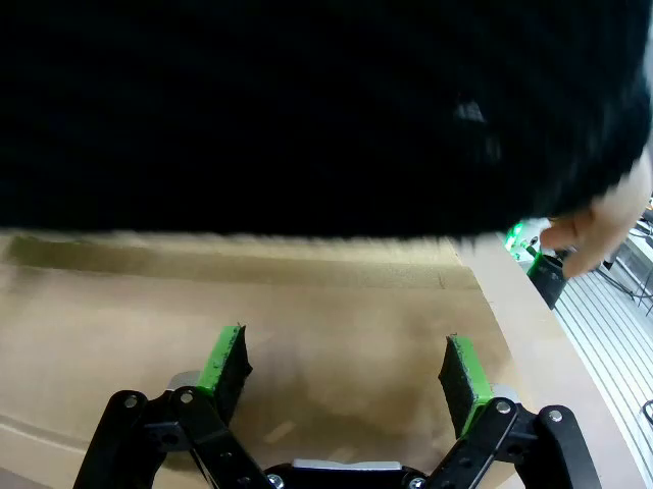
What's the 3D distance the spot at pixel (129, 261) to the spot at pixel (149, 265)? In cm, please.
roughly 1.4 centimeters
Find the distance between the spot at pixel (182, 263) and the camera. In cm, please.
roughly 20.2 centimeters
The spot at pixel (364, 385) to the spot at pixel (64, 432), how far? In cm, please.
roughly 12.8 centimeters
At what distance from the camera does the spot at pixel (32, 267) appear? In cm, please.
roughly 18.1 centimeters
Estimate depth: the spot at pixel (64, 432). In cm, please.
roughly 10.7 centimeters
